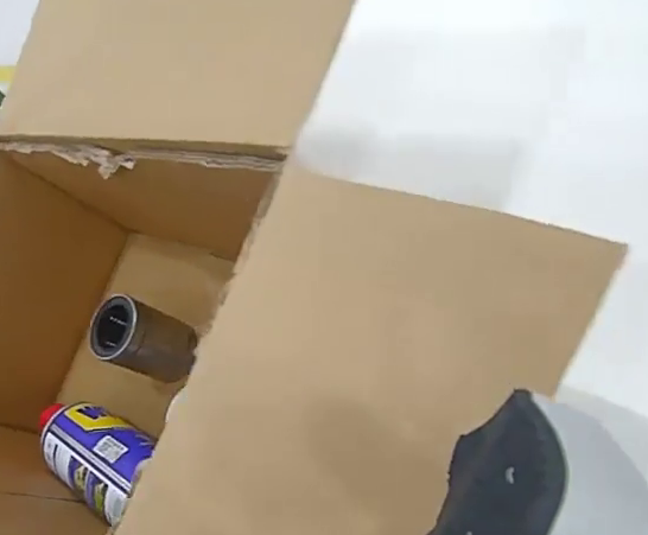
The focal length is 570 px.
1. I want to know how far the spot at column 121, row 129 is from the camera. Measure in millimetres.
Roughly 315mm.
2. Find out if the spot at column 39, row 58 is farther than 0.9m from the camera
No.
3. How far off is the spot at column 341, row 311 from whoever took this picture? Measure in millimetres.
Roughly 205mm.
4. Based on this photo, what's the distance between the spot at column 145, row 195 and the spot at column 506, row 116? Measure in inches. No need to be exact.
Roughly 9in.
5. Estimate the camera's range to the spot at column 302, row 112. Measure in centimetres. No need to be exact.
Roughly 24cm.
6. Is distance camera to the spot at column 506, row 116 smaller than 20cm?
No.
